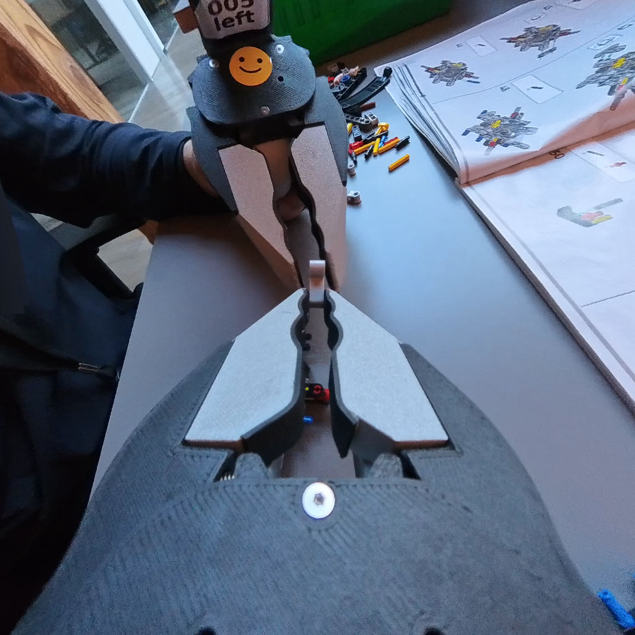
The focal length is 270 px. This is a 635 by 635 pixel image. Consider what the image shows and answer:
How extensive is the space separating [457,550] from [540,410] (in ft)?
0.445

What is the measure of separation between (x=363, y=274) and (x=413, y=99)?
0.751ft

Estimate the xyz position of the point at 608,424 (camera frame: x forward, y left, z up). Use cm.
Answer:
(13.0, -14.2, -5.2)

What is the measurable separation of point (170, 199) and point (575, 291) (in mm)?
354

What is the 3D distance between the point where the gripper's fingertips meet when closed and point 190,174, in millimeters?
202

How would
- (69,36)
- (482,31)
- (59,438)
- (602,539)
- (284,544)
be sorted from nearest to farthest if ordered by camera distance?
(284,544), (602,539), (59,438), (482,31), (69,36)

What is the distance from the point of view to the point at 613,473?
0.122 metres

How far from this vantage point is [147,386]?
226mm

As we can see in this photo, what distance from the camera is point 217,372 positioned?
0.272 feet

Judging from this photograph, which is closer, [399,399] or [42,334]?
[399,399]

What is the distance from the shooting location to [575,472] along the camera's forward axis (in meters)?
0.126

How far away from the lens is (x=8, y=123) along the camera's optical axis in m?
0.259

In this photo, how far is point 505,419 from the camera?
0.143 metres

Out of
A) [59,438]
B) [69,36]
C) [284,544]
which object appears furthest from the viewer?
[69,36]

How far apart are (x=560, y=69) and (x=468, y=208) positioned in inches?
6.41

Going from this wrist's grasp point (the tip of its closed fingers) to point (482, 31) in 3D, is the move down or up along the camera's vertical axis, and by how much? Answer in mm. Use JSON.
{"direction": "up", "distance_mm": 331}

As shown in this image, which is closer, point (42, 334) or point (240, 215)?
point (240, 215)

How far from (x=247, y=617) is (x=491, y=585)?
0.119 feet

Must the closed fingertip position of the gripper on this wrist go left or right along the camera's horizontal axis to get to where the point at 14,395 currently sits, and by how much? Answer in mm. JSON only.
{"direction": "left", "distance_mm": 250}

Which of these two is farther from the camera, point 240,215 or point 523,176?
point 523,176

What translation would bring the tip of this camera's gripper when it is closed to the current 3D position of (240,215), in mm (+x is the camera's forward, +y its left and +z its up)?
(2, 44, 46)

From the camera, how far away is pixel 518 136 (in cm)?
21.6

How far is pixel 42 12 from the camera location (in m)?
3.283

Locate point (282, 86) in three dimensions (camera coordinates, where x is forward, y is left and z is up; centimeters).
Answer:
(16.0, 2.1, 13.9)

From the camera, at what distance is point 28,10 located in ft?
2.101

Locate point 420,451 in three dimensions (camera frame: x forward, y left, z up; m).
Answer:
(0.063, -0.024, -0.032)

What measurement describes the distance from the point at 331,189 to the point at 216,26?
10.8 centimetres
